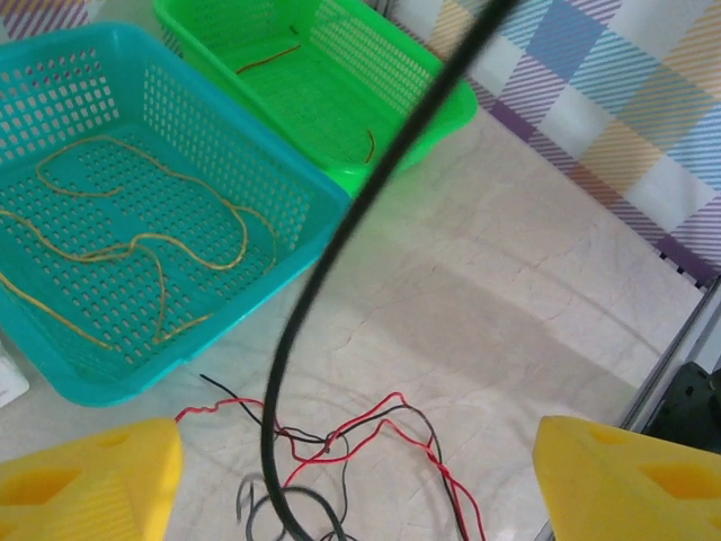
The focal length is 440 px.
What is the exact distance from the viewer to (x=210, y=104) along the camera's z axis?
1.434 ft

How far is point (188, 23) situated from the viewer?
56.2 cm

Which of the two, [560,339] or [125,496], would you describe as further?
[560,339]

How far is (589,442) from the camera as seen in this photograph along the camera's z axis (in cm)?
7.6

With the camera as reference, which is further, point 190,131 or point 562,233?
point 562,233

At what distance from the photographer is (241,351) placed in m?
0.407

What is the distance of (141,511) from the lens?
7.8 cm

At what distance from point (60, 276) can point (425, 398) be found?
0.356 m

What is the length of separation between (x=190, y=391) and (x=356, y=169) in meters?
0.254

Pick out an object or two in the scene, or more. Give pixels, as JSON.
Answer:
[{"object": "green basket", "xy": [451, 107]}, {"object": "teal basket", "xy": [305, 241]}]

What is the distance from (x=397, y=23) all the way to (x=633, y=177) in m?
0.511

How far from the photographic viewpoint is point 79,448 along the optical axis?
76 millimetres

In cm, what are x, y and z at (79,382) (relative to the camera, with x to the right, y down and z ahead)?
(-16.6, 6.7, 26.5)

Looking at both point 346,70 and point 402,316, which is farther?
point 346,70

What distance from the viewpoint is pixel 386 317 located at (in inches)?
18.14

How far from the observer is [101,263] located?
0.417 metres

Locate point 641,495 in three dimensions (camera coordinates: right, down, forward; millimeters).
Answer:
(40, 31, 61)

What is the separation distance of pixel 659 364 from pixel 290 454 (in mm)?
437
